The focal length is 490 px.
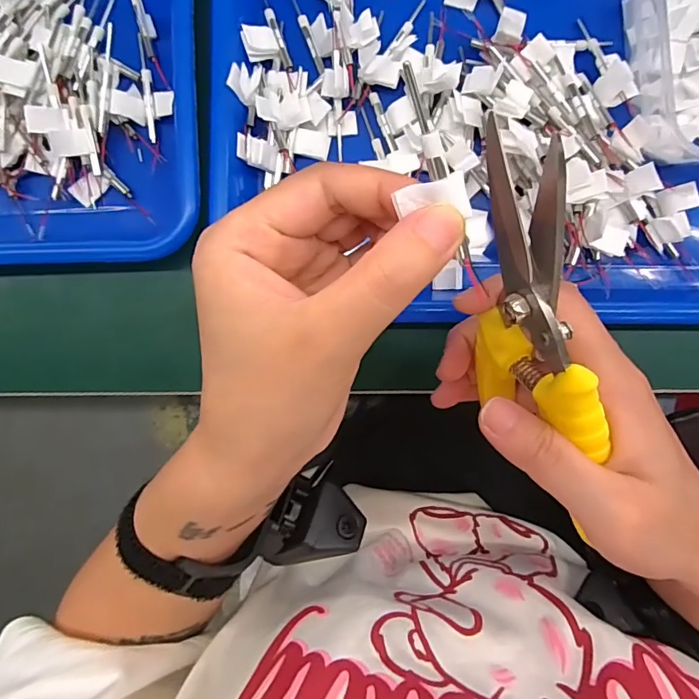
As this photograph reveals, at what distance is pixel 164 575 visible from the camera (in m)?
0.22

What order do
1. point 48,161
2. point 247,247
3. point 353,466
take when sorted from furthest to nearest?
point 353,466, point 48,161, point 247,247

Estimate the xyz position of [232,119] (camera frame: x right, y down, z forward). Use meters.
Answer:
(-0.064, -0.129, 0.265)

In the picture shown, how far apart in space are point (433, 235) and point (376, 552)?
0.756ft

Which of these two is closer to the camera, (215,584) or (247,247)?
(247,247)

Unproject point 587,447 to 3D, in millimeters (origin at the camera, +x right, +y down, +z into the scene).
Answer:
(85, 34, 171)

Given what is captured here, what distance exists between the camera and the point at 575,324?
0.578ft

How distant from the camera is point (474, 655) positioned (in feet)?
0.72

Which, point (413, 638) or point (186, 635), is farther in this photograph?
point (186, 635)

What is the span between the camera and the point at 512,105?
245 mm

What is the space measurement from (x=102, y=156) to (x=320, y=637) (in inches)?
10.96

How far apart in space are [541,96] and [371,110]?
94mm

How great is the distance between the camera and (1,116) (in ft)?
0.91

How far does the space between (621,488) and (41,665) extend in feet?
0.85

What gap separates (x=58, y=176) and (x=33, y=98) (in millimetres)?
42

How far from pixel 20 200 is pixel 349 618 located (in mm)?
294

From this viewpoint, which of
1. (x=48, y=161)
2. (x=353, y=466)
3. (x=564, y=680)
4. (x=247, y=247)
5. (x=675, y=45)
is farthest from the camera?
(x=353, y=466)

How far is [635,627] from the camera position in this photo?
25.2cm

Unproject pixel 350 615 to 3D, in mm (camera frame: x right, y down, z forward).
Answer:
(2, 120, 234)

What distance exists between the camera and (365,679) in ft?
0.66

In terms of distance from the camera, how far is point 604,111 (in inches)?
9.60

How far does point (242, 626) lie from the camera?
0.878 feet
